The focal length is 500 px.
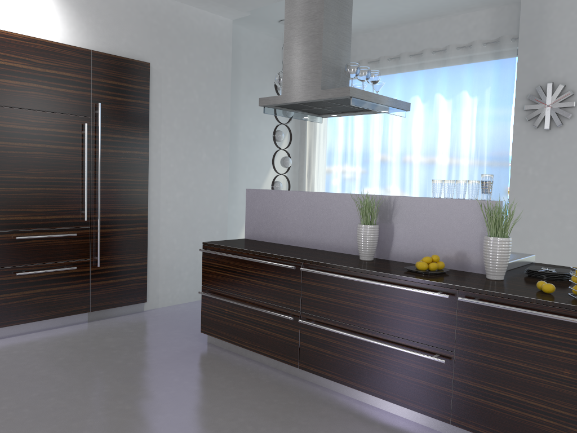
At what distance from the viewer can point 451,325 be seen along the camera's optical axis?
2688 millimetres

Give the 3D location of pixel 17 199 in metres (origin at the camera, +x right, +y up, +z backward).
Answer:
(-2.24, 0.14, -4.13)

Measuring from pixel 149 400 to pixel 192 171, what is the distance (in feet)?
9.52

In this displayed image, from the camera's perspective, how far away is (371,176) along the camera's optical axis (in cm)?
706

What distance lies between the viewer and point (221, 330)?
400 cm

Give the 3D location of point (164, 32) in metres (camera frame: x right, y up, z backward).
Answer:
(-1.27, 1.87, -5.09)

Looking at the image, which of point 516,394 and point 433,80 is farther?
point 433,80

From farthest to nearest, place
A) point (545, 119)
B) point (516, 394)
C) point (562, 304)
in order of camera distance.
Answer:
point (545, 119) > point (516, 394) > point (562, 304)

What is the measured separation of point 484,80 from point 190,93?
11.3 feet

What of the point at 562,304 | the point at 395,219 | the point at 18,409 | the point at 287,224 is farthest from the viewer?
the point at 287,224

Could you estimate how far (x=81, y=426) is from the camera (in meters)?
2.74

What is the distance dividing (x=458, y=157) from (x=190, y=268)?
3.52 meters

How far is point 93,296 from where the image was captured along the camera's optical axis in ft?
15.3

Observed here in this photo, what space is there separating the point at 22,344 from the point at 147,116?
92.2 inches

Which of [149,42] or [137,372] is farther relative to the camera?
[149,42]

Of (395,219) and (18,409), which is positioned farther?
(395,219)

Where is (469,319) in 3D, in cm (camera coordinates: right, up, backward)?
(95, -54, -262)

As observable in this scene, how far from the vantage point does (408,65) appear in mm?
6568

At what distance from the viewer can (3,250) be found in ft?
13.4

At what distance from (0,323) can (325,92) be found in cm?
323

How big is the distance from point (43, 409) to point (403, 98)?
544 cm

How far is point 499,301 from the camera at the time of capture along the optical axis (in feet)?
8.24

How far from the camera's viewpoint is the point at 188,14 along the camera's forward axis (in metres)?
5.29
